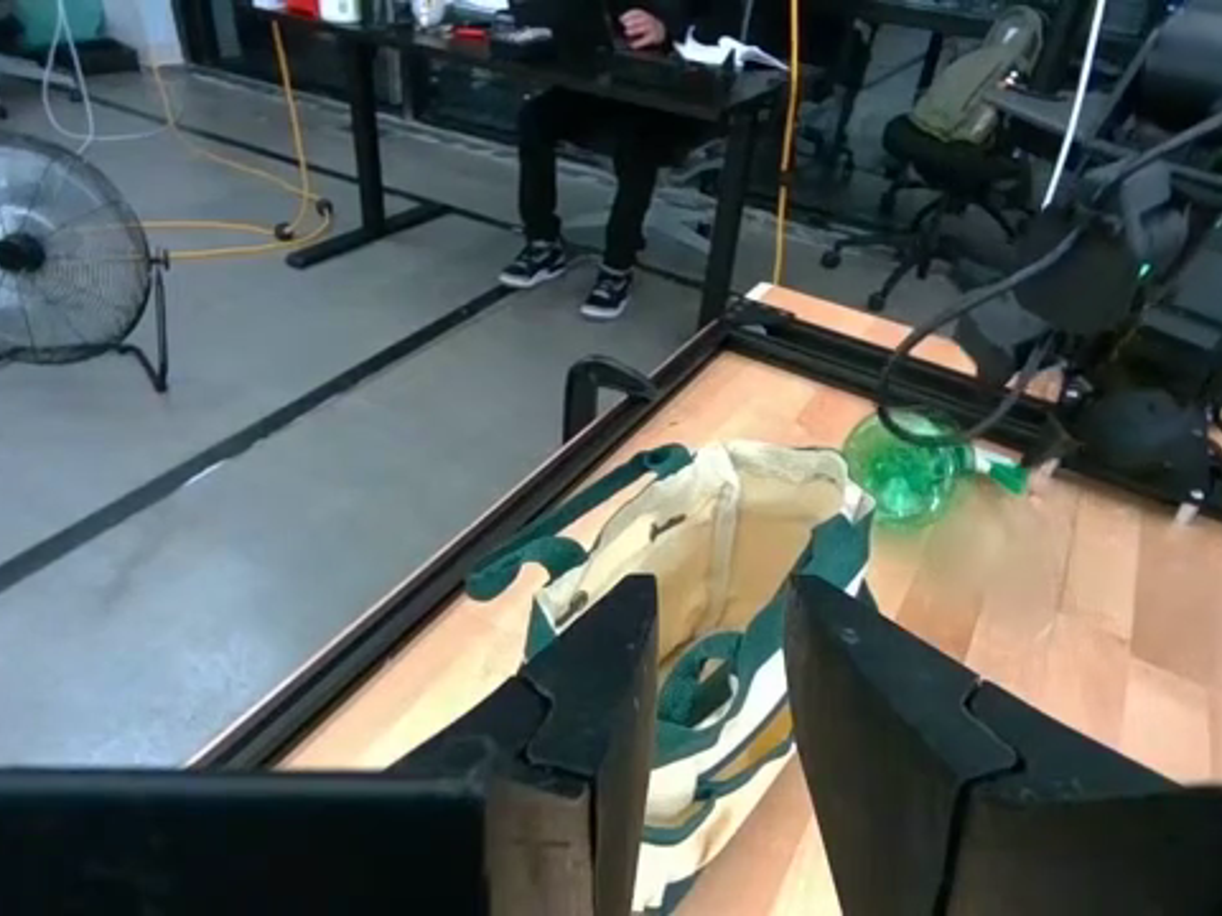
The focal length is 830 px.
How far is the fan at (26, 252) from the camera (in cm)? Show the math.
Physical size ≈ 53.8 cm
Edge pixels: (24, 362), (29, 138)
Size in the image = √((29 - 24)² + (362 - 138)²) = 224 px
Depth = focal length · physical size / size in the image = 830 · 53.8 / 224 = 199.3 cm
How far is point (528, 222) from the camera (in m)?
2.89
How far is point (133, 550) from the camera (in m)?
1.70
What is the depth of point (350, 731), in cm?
43.3
